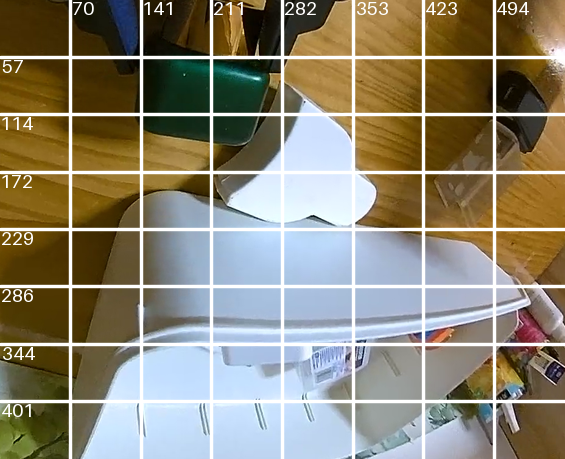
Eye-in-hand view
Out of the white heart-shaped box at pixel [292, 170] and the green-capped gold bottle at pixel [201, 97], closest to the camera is the green-capped gold bottle.
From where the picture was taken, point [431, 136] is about 21.0 centimeters away.
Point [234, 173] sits 15.5 centimeters from the camera.
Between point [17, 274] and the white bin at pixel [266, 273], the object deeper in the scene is point [17, 274].
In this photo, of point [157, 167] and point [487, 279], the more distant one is point [487, 279].
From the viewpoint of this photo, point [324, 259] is 17.1 centimeters away.
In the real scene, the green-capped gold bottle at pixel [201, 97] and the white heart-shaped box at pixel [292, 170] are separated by 6.5 centimeters, point to point.
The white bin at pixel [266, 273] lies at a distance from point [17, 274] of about 13.9 centimeters.
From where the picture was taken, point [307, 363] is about 26.1 centimeters away.
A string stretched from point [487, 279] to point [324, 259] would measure 15.5 centimeters.
